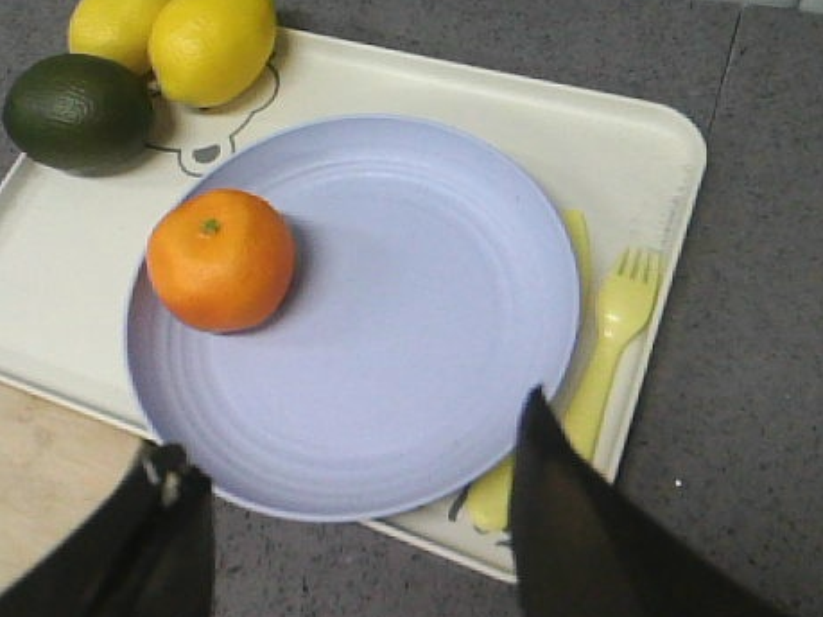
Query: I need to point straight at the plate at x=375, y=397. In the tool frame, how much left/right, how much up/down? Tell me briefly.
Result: You'd move 1.4 cm right and 14.3 cm down.
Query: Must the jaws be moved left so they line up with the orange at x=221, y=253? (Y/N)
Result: Y.
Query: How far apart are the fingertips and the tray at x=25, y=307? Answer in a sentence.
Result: Measured at the fingertips, my distance to the tray at x=25, y=307 is 41.3 cm.
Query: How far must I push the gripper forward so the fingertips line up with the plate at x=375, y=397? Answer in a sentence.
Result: The approach depth from the fingertips to the plate is about 28.3 cm.
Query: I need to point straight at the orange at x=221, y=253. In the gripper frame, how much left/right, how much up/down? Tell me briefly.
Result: Move 5.9 cm left and 7.0 cm down.
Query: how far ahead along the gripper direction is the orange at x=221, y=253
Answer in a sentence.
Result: In the gripper's forward direction, the gap from the tips to the orange at x=221, y=253 measures 28.8 cm.
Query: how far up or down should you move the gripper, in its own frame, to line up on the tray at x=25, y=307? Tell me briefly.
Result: The gripper should go 12.5 cm down.
